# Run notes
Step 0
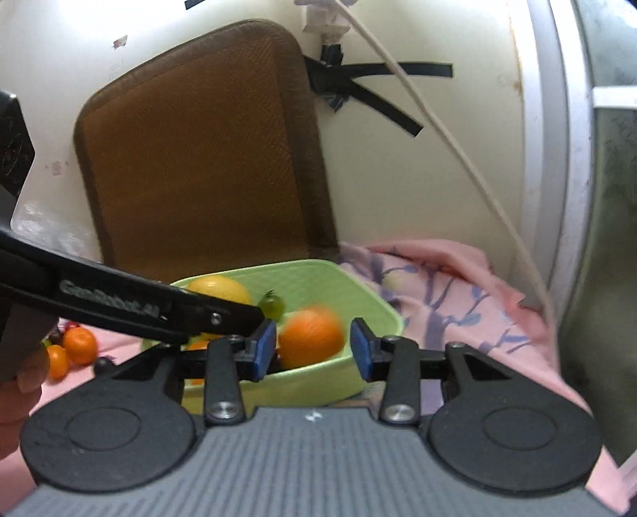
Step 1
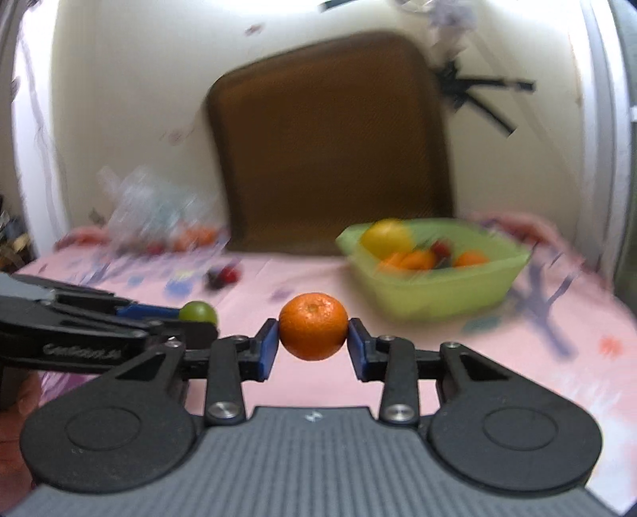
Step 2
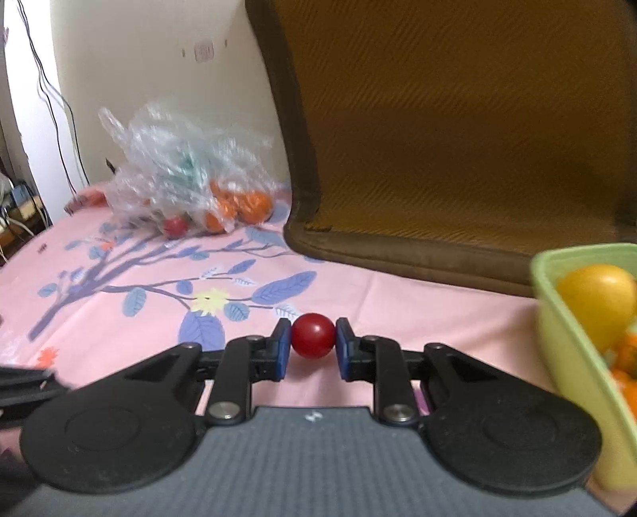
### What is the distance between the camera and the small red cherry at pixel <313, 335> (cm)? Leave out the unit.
13.5

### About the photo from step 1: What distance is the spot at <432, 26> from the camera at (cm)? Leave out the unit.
28.6

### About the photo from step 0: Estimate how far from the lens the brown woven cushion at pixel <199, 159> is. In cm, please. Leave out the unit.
33.3

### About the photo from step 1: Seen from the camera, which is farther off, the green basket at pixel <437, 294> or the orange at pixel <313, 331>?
green basket

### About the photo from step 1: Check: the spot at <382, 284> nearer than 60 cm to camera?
yep

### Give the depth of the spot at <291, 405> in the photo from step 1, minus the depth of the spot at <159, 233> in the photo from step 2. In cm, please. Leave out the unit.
-19.1

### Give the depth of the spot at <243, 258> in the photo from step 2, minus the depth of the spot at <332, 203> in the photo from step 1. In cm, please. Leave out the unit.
-17.3

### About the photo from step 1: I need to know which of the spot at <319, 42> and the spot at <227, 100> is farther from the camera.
spot at <227, 100>

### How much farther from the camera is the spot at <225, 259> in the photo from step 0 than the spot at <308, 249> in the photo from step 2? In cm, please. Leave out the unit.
8.9

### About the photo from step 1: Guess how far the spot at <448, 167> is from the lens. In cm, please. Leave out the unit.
39.1

